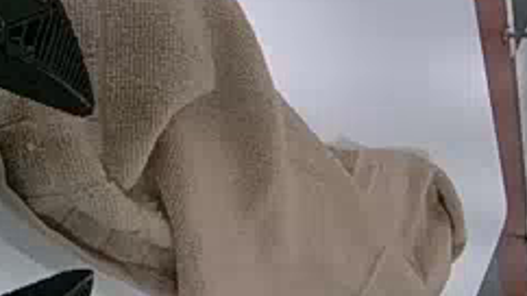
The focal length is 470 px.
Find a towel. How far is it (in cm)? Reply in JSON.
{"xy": [297, 233], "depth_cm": 34.7}
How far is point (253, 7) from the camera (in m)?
0.302
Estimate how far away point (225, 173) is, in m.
0.278
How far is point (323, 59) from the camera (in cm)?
36.9
